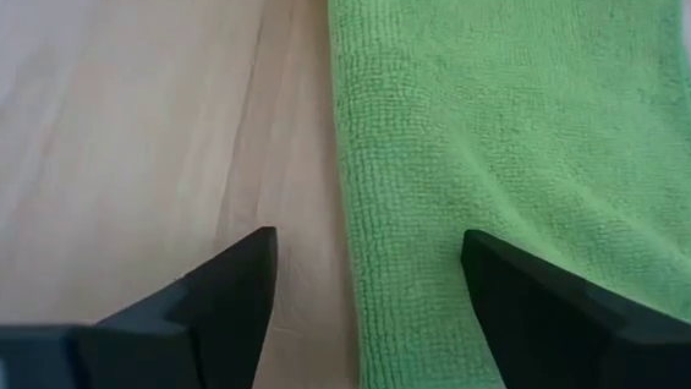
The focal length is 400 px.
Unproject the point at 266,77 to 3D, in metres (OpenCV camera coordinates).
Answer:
(-0.025, -0.037, 0.124)

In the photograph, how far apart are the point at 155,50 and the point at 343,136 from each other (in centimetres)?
6.2

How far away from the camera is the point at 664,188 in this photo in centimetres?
14.9

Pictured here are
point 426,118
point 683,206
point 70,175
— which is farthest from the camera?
point 683,206

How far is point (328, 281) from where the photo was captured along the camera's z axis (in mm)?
114

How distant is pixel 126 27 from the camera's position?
0.381 ft

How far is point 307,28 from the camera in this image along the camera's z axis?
133mm

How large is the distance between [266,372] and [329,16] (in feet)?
0.353

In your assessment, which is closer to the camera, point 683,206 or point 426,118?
point 426,118

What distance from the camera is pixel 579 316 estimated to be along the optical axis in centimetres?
6.3

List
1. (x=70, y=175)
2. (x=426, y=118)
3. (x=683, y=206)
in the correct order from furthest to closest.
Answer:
(x=683, y=206), (x=426, y=118), (x=70, y=175)

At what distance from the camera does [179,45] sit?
11.9 centimetres

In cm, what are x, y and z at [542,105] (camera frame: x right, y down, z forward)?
(7.1, -3.2, 14.4)

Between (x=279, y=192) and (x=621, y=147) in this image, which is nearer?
(x=279, y=192)

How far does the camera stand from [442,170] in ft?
0.395

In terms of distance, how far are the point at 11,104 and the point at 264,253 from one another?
80 millimetres

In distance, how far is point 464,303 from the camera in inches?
4.50

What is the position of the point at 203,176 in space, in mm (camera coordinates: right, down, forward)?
(-41, -5, 112)

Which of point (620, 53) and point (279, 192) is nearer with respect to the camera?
point (279, 192)

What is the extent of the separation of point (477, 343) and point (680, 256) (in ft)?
0.279

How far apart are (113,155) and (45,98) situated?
2.4 centimetres

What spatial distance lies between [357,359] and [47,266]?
8.4 centimetres

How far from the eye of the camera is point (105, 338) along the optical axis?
4.3cm
